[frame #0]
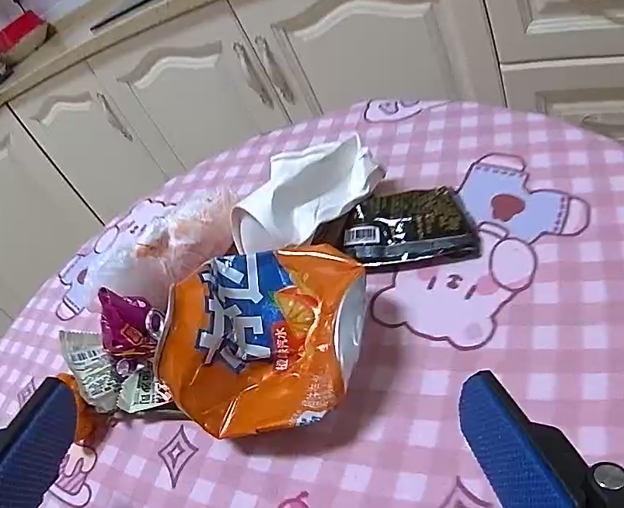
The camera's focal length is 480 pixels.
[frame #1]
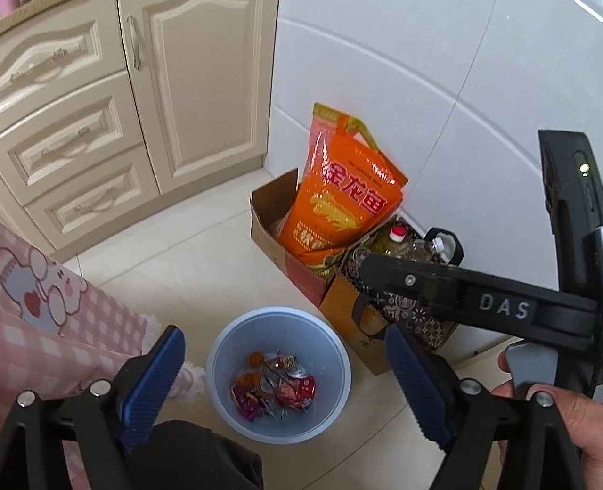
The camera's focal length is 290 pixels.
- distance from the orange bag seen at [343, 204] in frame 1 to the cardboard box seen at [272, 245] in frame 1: 21.4 cm.
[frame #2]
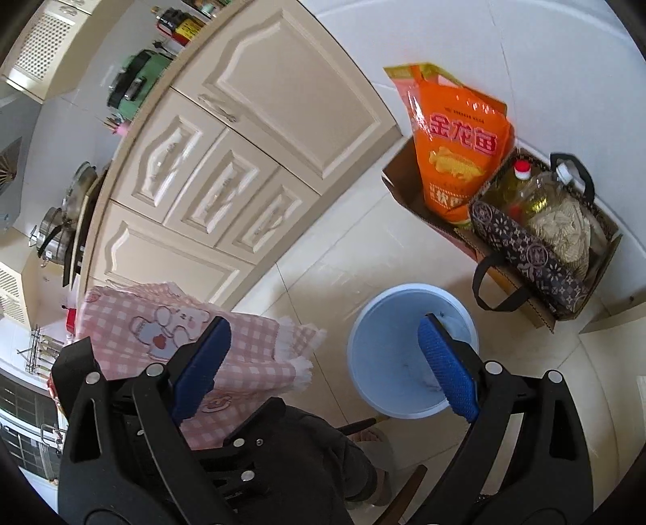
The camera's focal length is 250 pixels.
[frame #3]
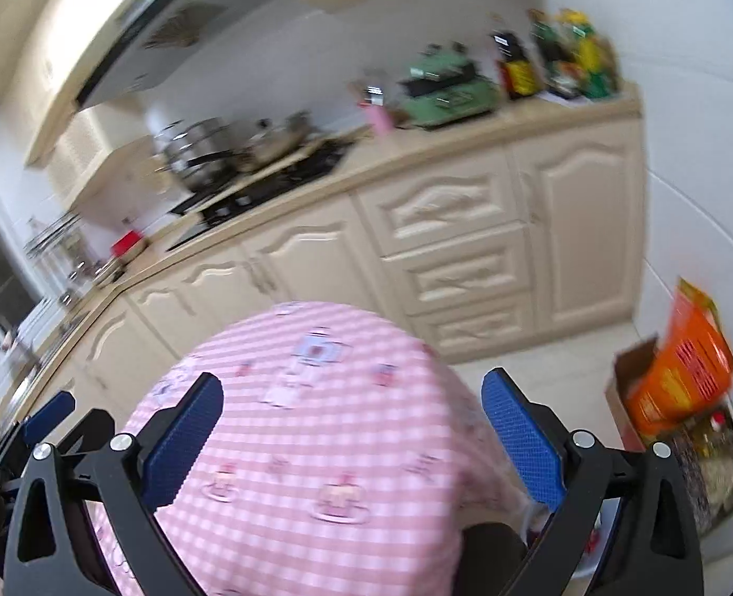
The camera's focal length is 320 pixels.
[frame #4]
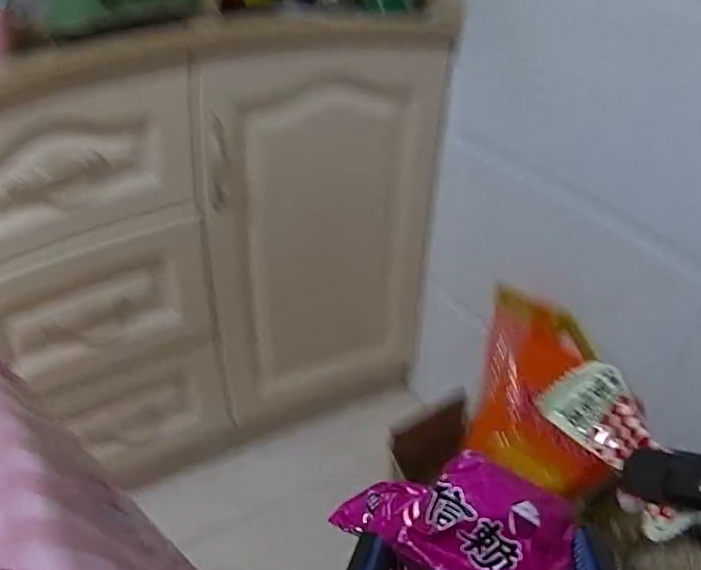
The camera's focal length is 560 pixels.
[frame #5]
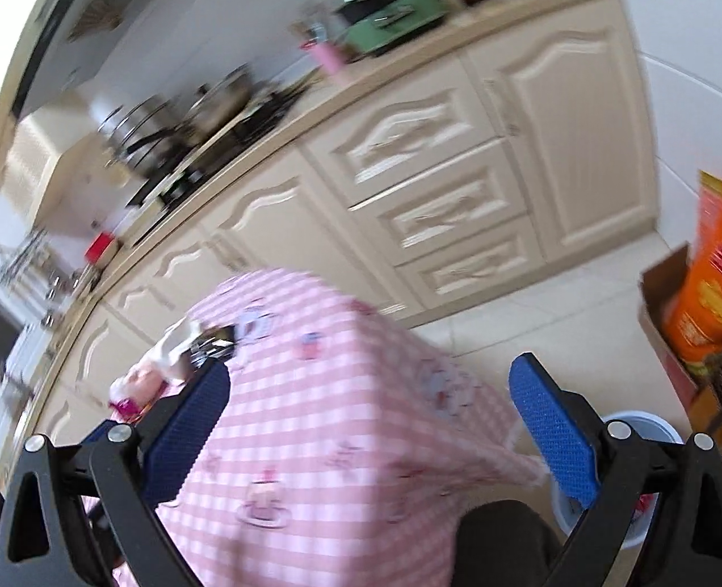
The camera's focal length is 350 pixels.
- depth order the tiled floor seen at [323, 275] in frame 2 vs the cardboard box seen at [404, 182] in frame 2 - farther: The tiled floor.
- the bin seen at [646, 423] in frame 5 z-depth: 42.0 cm.
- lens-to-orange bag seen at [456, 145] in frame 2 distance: 43.6 cm.
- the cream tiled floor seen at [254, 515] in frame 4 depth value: 96.4 cm.
